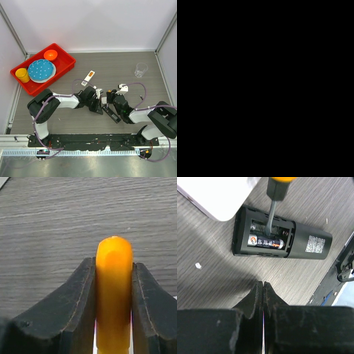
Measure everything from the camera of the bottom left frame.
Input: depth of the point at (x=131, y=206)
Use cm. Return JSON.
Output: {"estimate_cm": 23.0}
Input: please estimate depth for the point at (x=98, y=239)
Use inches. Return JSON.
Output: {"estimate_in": 9.2}
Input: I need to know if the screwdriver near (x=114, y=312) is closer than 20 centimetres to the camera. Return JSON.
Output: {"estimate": true}
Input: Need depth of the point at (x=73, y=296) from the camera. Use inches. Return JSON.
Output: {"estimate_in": 4.0}
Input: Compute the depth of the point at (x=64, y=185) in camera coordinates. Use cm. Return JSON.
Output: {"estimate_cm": 26.6}
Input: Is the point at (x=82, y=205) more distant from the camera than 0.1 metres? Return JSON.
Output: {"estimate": true}
